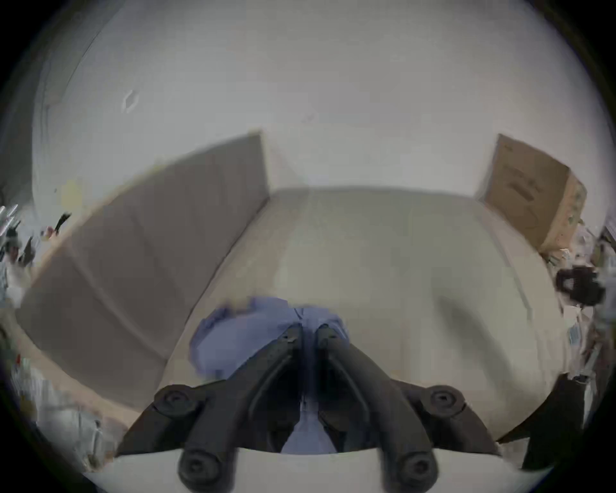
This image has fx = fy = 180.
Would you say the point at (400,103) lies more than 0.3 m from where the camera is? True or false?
true
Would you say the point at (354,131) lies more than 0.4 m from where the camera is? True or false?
true
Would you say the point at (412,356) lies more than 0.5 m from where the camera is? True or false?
false
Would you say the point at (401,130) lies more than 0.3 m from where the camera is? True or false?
true
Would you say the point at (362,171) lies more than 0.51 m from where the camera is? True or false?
true
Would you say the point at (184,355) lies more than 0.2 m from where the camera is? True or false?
true
